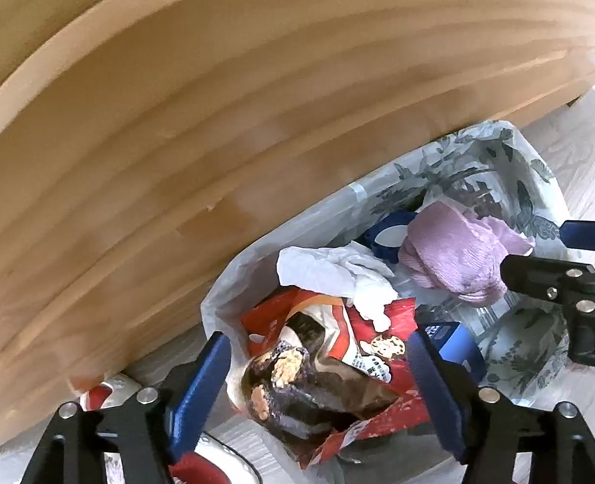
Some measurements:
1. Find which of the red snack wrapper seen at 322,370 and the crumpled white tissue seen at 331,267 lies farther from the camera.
the crumpled white tissue
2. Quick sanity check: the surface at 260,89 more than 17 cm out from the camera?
nope
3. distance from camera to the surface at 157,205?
10 cm
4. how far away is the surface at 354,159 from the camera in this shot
15 cm
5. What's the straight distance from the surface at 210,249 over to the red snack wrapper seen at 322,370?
8 cm
